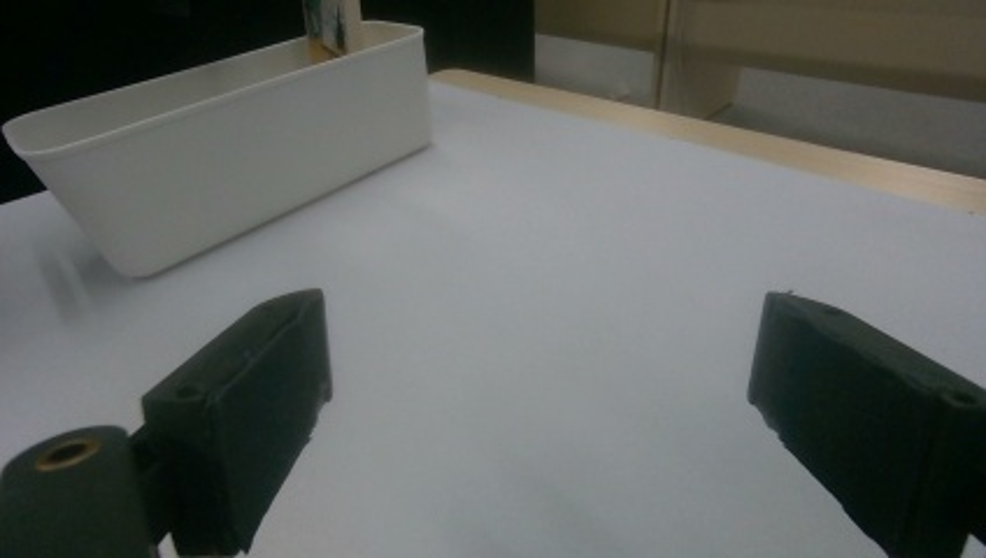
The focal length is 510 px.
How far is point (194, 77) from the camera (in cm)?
38.2
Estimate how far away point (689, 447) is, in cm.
20.3
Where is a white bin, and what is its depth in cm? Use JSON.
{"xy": [180, 156], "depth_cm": 30.9}
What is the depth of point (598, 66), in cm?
272.5
